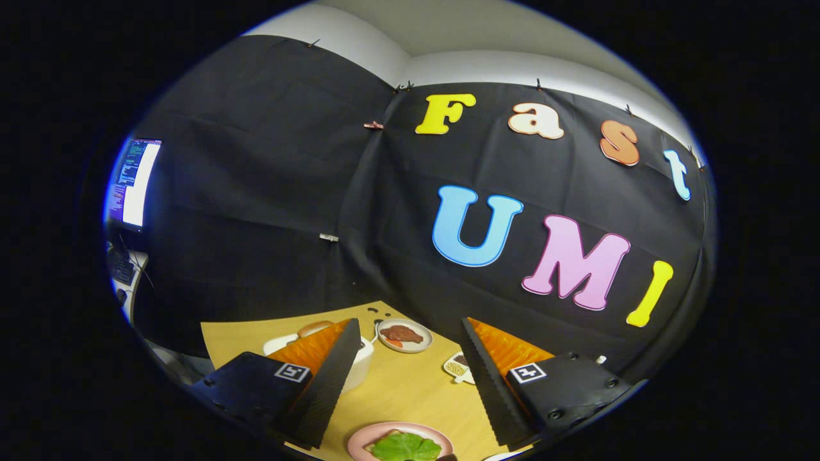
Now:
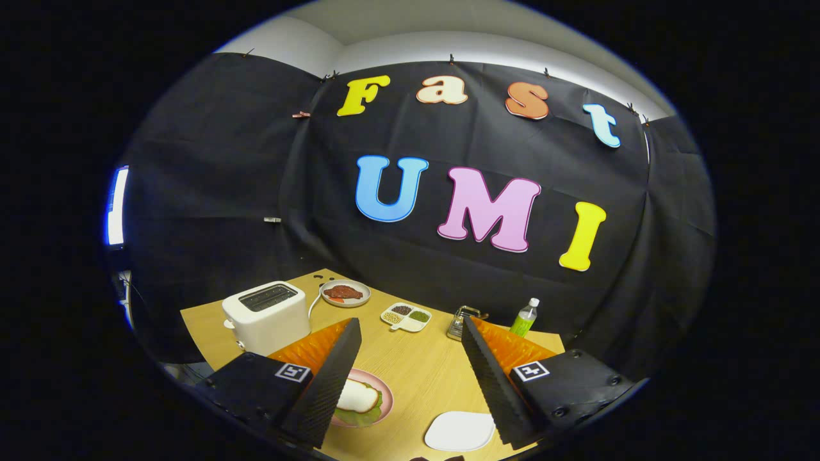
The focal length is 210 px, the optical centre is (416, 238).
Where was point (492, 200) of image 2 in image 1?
[584, 255]
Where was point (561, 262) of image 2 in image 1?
[628, 320]
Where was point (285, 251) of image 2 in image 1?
[337, 274]
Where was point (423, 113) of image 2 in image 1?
[516, 144]
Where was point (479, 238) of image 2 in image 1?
[563, 295]
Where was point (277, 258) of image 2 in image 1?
[327, 281]
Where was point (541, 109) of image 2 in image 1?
[633, 155]
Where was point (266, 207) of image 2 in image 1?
[323, 223]
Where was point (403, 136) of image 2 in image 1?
[493, 169]
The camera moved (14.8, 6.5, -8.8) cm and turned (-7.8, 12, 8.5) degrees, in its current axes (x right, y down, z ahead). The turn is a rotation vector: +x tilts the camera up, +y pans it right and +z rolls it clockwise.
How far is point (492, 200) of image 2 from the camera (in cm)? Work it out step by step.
In image 1: (584, 255)
Lens distortion: too large to triangulate
Depth by eye ≈ 70.8 cm
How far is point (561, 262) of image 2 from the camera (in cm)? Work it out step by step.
In image 1: (628, 320)
Lens distortion: too large to triangulate
Depth by eye ≈ 64.7 cm
